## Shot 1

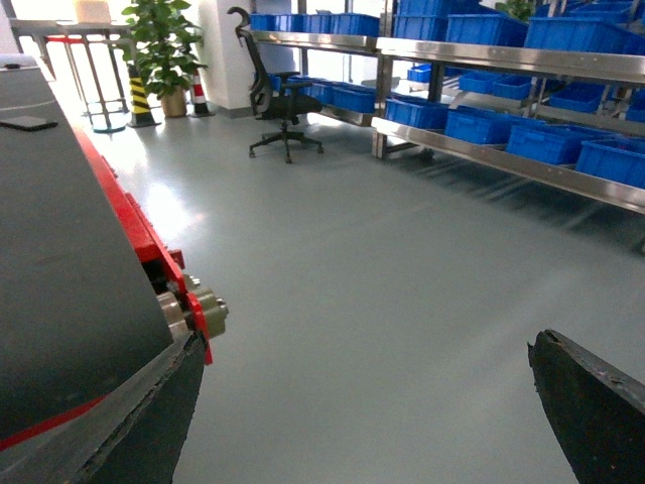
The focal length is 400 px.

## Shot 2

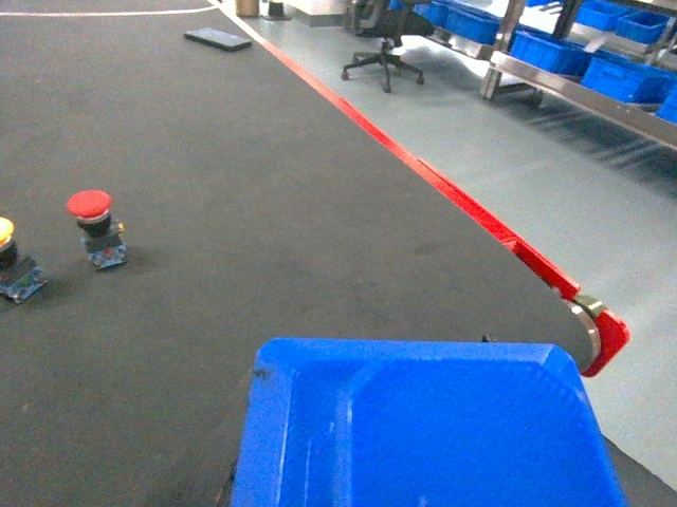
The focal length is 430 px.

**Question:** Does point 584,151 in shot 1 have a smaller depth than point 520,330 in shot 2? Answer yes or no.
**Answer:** No

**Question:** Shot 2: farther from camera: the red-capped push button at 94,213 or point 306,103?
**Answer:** Point 306,103

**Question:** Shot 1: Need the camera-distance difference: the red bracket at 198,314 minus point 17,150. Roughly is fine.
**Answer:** Roughly -0.50 metres

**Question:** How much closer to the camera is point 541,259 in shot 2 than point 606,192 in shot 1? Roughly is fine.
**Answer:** 1.56 metres

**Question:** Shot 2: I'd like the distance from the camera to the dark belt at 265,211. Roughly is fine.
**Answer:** Roughly 0.57 metres

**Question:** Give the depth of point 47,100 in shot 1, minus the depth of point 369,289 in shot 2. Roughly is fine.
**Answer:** 1.01 metres

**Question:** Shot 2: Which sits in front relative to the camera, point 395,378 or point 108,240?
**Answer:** Point 395,378

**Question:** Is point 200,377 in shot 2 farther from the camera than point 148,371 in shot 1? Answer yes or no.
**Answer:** Yes

